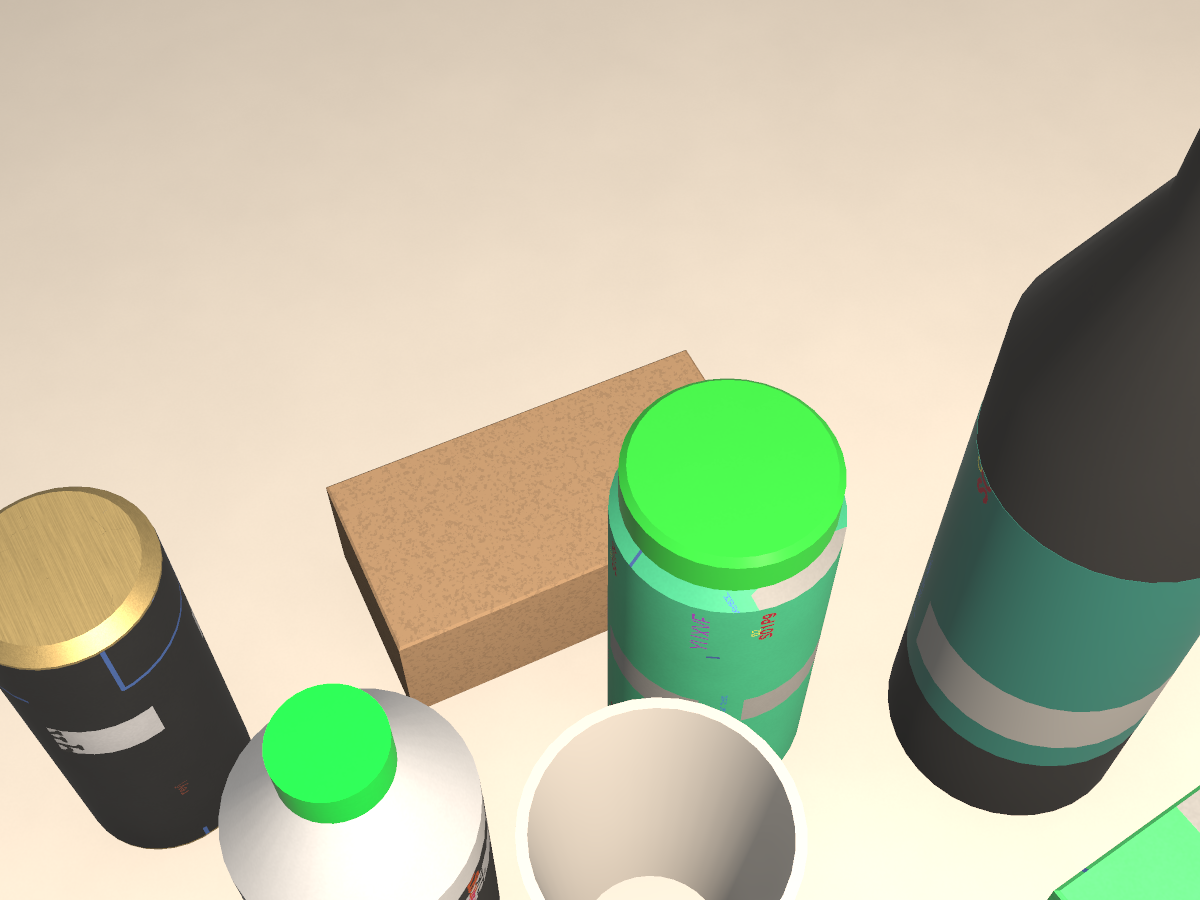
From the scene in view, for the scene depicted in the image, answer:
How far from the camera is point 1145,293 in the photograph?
32.5 centimetres

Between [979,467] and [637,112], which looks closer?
[979,467]

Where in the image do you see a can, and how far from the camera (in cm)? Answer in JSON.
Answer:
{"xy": [114, 666], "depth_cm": 39.1}

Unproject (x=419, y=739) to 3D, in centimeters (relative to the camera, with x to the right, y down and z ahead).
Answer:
(-4.5, 7.3, 39.2)

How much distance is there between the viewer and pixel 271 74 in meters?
0.686

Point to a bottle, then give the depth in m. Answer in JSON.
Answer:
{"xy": [356, 804], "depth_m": 0.361}

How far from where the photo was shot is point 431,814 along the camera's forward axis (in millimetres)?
383

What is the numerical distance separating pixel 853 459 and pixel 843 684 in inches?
3.59

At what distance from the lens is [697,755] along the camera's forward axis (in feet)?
1.375

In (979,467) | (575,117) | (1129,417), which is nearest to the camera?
(1129,417)

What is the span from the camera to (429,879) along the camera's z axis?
0.382 m

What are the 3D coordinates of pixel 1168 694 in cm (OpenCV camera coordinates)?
(18.9, 8.1, 51.8)

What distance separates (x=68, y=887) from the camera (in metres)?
0.482

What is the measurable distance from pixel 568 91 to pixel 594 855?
0.356m

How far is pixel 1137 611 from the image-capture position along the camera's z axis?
1.252 ft

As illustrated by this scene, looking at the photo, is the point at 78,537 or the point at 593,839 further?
the point at 593,839

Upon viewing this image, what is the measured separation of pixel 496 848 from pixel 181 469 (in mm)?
187

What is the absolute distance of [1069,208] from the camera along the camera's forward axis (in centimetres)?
64.0

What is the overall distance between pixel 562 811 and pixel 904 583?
17.7 cm
